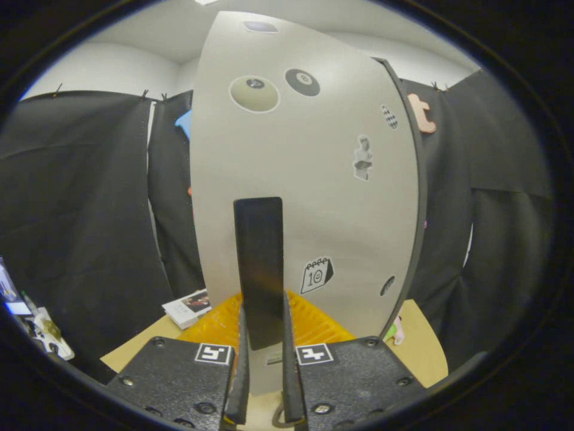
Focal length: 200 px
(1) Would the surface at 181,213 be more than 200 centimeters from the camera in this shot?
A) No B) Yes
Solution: A)
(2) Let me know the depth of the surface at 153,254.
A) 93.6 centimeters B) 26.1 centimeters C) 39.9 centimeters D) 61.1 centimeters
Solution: A)
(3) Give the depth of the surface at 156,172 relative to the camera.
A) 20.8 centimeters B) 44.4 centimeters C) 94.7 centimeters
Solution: C)
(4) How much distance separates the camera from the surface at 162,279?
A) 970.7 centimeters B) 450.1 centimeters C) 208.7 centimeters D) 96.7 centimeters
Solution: D)
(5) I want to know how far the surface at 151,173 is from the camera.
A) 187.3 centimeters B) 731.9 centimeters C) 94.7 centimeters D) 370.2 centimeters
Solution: C)
